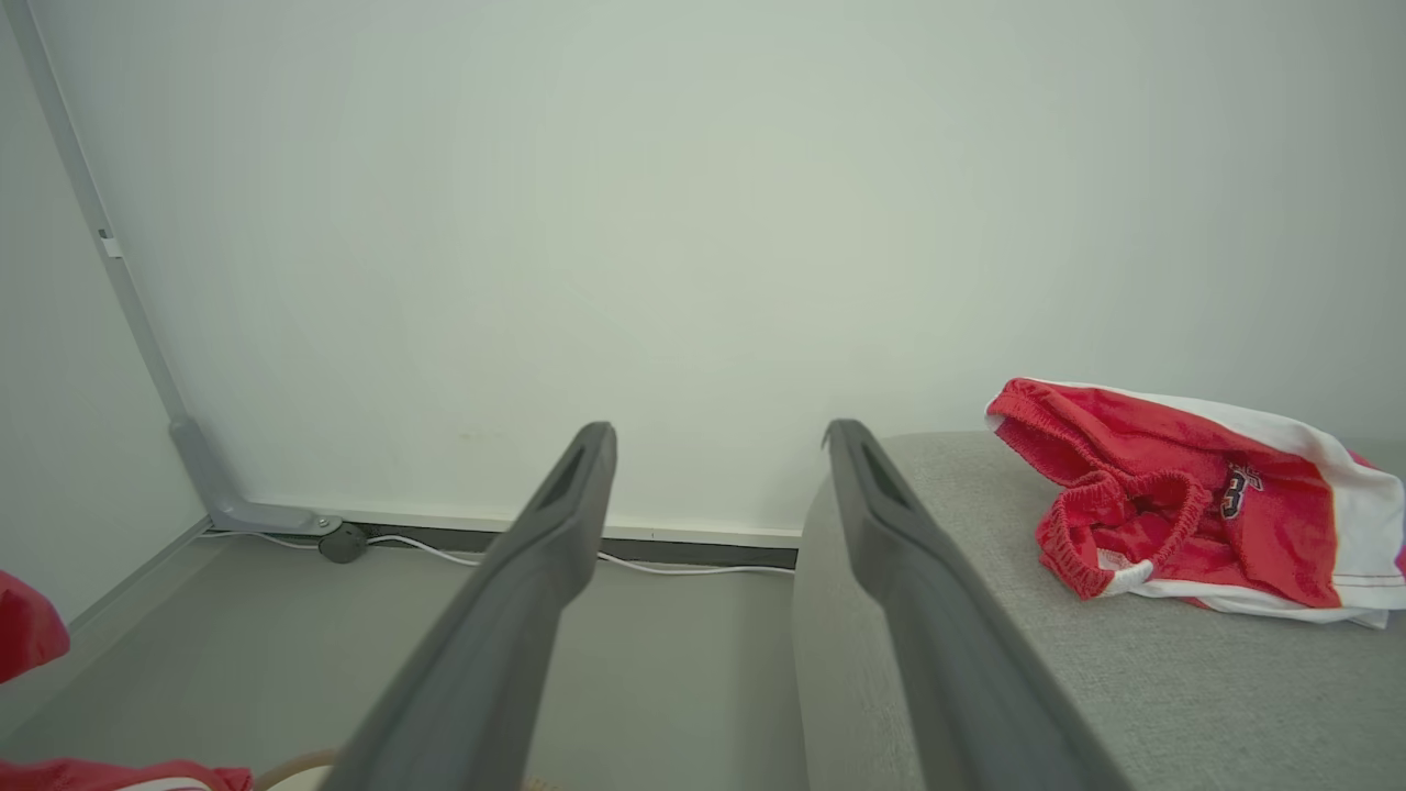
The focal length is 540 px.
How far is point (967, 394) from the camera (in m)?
0.606
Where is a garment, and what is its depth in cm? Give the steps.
Location: (1186, 496)
Opposite edges: (1186, 599), (1208, 401)
Apparent size = √((1208 - 1186)² + (599 - 401)²) = 199 px
True size ≈ 11.8 cm
Depth = focal length × true size / apparent size = 540 × 11.8 / 199 = 32.0 cm
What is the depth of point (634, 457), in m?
0.739
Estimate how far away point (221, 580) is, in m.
0.783
